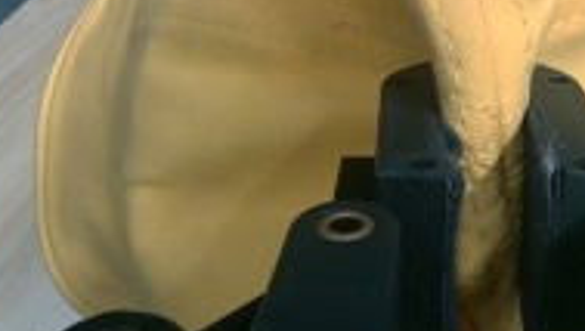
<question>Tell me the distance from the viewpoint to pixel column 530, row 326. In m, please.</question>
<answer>0.085 m</answer>
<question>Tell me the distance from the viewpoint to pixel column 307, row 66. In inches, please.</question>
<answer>5.2 in</answer>
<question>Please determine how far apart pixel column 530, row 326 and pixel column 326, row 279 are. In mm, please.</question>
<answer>34 mm</answer>
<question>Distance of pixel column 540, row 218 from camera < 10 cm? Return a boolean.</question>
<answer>True</answer>
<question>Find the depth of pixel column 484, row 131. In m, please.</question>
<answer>0.087 m</answer>
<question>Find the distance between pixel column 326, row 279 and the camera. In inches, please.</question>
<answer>2.6 in</answer>
